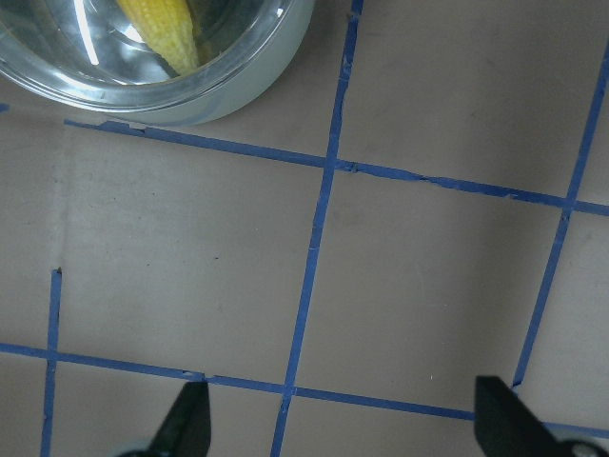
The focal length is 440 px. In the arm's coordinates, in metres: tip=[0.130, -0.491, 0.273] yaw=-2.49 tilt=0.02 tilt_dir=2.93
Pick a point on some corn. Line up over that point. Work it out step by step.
Corn: pixel (162, 21)
Spot straight below the gripper: (315, 251)
Error right in the picture ≈ -0.105 m
Error up in the picture ≈ 0.183 m
Picture right, in the arm's axes = (cos(yaw), sin(yaw)) = (cos(-2.49), sin(-2.49)) = (-0.795, -0.606)
Picture up, in the arm's axes = (-sin(yaw), cos(yaw)) = (0.606, -0.795)
Move = error right × picture right + error up × picture up = -0.105 × (-0.795, -0.606) + 0.183 × (0.606, -0.795) = (0.194, -0.082) m
Goal = tip + move = (0.130, -0.491) + (0.194, -0.082) = (0.324, -0.573) m
Distance to move = √(0.194² + (-0.082)²) = 0.211 m
Lined up already (within 0.02 m)? 0.211 ≥ 0.02, so no
